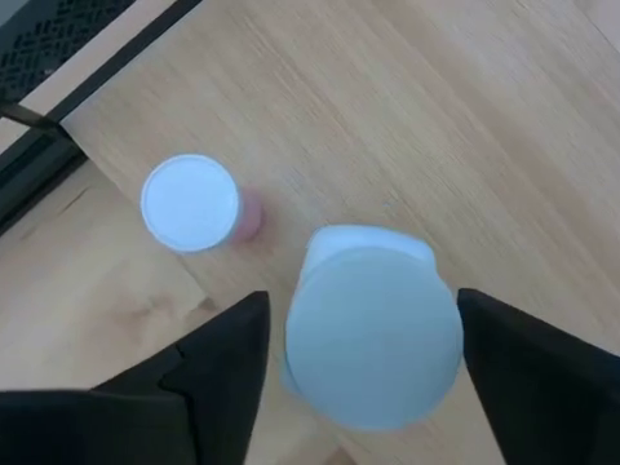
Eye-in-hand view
**Roughly how far is the point at x=255, y=235 from the point at x=482, y=154 in the actual scene in meters? Round it. Digits only.**
0.10

**From where this photo was taken, how far away is the point at x=385, y=191 in meters? Round it. Digits only.**
0.17

**Please determine whether the point at x=567, y=322 is closer to the camera than the point at x=257, y=399. True or false?**
False

**Could you tell me how far apart the point at x=404, y=60 and the point at x=385, y=191 really are in meters? Round it. Digits only.**
0.06

